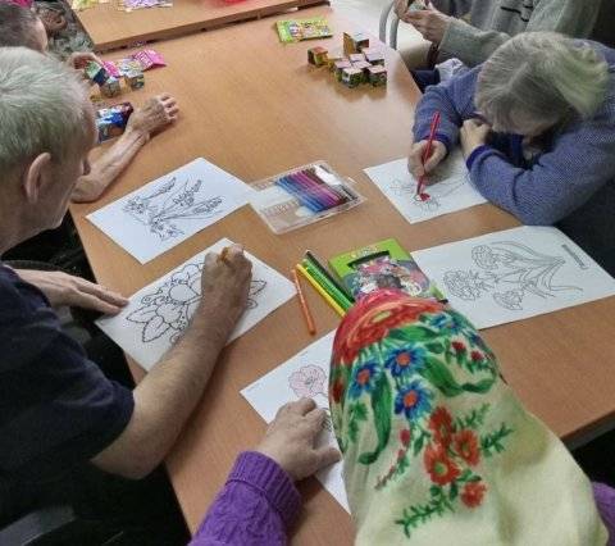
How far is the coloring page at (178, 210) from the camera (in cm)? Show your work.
Edge pixels: (113, 241), (235, 177)
Actual size parallel to the image plane: about 32.1 cm
Size in the image = sqrt((235 - 113)^2 + (241 - 177)^2) = 138 px
Focal length: about 600 px
Depth = focal length * actual size / size in the image = 600 * 32.1 / 138 = 139.6 cm
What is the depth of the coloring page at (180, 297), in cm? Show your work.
Edge pixels: (125, 352), (268, 264)
Actual size parallel to the image plane: about 32.1 cm
Size in the image = sqrt((268 - 125)^2 + (352 - 264)^2) = 168 px
Depth = focal length * actual size / size in the image = 600 * 32.1 / 168 = 114.6 cm
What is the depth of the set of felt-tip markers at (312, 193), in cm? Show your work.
Edge pixels: (256, 213), (349, 180)
Actual size parallel to the image plane: about 22.8 cm
Size in the image = sqrt((349 - 256)^2 + (213 - 180)^2) = 99 px
Depth = focal length * actual size / size in the image = 600 * 22.8 / 99 = 138.2 cm
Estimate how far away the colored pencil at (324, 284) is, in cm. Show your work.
Edge pixels: (298, 263), (347, 310)
Actual size parallel to the image plane: about 13.2 cm
Size in the image = sqrt((347 - 298)^2 + (310 - 263)^2) = 68 px
Depth = focal length * actual size / size in the image = 600 * 13.2 / 68 = 116.5 cm
